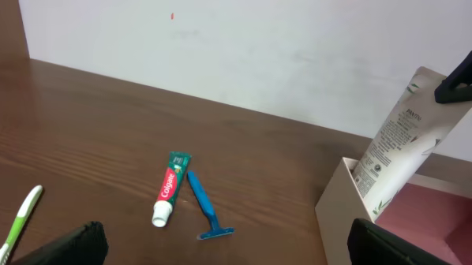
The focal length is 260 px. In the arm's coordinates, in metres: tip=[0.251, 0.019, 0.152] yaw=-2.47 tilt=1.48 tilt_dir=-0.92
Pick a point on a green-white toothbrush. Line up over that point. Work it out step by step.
Green-white toothbrush: pixel (32, 197)
Going straight down, the gripper lands: below the picture
Gap right in the picture ≈ -0.179 m
Gap up in the picture ≈ 0.144 m
Picture right, in the arm's axes = (cos(yaw), sin(yaw)) = (cos(-2.47), sin(-2.47)) = (-0.783, -0.622)
Picture up, in the arm's axes = (-sin(yaw), cos(yaw)) = (0.622, -0.783)
Move = gap right × picture right + gap up × picture up = -0.179 × (-0.783, -0.622) + 0.144 × (0.622, -0.783) = (0.230, -0.001) m
Target = tip + move = (0.251, 0.019) + (0.230, -0.001) = (0.481, 0.018) m
Length of the move = √(0.230² + (-0.001)²) = 0.230 m
Lined up to begin with (within 0.02 m)? 0.230 ≥ 0.02, so no
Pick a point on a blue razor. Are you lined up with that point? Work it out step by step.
Blue razor: pixel (218, 231)
Going straight down, the gripper lands: below the picture
Gap right in the picture ≈ 0.030 m
Gap up in the picture ≈ 0.133 m
Picture right, in the arm's axes = (cos(yaw), sin(yaw)) = (cos(-2.47), sin(-2.47)) = (-0.783, -0.622)
Picture up, in the arm's axes = (-sin(yaw), cos(yaw)) = (0.622, -0.783)
Move = gap right × picture right + gap up × picture up = 0.030 × (-0.783, -0.622) + 0.133 × (0.622, -0.783) = (0.059, -0.123) m
Target = tip + move = (0.251, 0.019) + (0.059, -0.123) = (0.310, -0.104) m
Length of the move = √(0.059² + (-0.123)²) = 0.136 m
Lined up (within 0.02 m)? 0.136 ≥ 0.02, so no
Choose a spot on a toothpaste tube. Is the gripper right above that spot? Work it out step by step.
Toothpaste tube: pixel (180, 158)
Going straight down, the gripper lands: below the picture
Gap right in the picture ≈ -0.031 m
Gap up in the picture ≈ 0.256 m
Picture right, in the arm's axes = (cos(yaw), sin(yaw)) = (cos(-2.47), sin(-2.47)) = (-0.783, -0.622)
Picture up, in the arm's axes = (-sin(yaw), cos(yaw)) = (0.622, -0.783)
Move = gap right × picture right + gap up × picture up = -0.031 × (-0.783, -0.622) + 0.256 × (0.622, -0.783) = (0.184, -0.181) m
Target = tip + move = (0.251, 0.019) + (0.184, -0.181) = (0.435, -0.162) m
Length of the move = √(0.184² + (-0.181)²) = 0.258 m
Lined up (within 0.02 m)? 0.258 ≥ 0.02, so no
